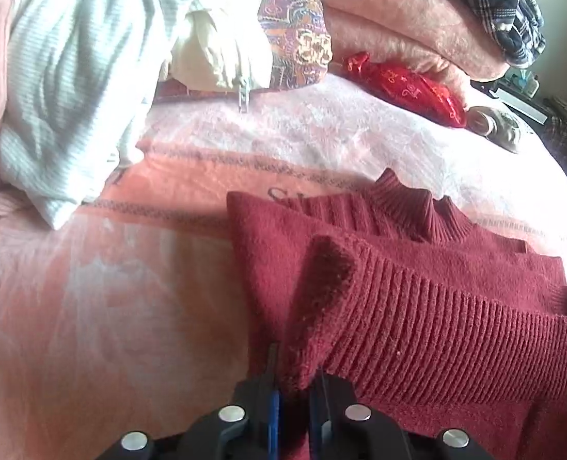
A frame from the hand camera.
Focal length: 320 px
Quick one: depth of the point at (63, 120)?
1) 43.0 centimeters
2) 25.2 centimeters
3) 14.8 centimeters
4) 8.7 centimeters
2
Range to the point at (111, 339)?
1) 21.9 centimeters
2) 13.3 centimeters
1
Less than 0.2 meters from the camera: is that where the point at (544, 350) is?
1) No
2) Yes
2
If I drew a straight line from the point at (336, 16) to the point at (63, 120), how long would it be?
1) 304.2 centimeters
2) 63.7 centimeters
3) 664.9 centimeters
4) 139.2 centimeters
2
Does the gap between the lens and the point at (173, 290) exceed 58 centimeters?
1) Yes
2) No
2
